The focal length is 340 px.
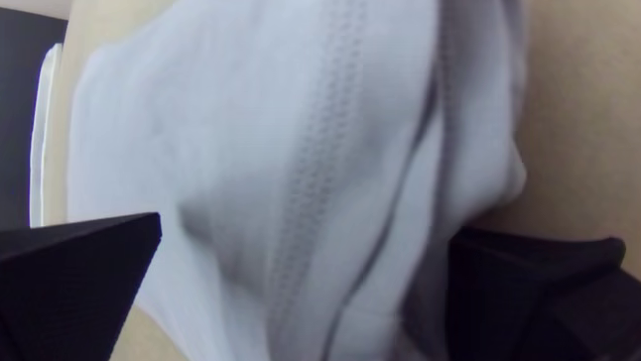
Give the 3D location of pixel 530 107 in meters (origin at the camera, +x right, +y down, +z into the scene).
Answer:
(0.064, -0.019, 0.087)

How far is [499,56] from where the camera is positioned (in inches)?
2.59

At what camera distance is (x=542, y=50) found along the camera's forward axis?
0.269ft

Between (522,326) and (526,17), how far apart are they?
87 millimetres

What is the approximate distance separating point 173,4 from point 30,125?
149.0 centimetres

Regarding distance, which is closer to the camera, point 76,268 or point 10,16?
point 76,268

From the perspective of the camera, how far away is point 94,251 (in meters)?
0.062

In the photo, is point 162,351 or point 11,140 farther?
point 11,140

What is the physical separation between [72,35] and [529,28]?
0.587 m

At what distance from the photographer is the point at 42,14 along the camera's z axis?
99.7 cm

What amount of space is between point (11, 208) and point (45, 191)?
3.354 ft

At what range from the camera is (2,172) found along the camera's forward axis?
1.020 m

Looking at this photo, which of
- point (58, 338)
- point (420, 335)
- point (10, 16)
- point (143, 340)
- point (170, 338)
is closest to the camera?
point (58, 338)

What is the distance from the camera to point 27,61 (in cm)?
101.5

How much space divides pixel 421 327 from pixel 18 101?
5.497ft

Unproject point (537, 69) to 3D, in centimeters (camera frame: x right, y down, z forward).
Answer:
(6.7, -3.0, 8.4)

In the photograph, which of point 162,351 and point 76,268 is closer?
point 76,268

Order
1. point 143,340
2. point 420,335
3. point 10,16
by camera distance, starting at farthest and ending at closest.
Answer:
point 10,16 → point 143,340 → point 420,335

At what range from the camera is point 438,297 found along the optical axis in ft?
0.248

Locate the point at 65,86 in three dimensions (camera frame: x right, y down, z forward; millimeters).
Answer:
(-392, -137, 406)

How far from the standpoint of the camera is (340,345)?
0.069 meters

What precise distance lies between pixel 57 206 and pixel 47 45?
1191 millimetres

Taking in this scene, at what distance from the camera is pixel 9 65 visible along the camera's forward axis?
952 millimetres
